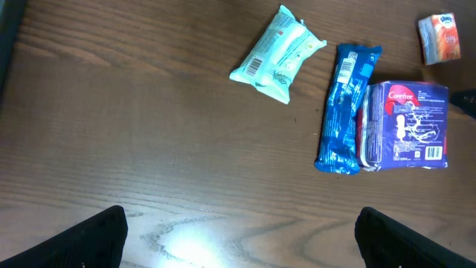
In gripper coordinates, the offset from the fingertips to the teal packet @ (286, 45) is 61 mm to the right, 39 mm up and 265 mm forward.
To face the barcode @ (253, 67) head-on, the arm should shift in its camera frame up.
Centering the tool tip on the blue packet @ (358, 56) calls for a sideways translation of 168 mm to the right.
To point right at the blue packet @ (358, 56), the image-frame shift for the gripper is up.
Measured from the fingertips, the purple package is 325 mm away.
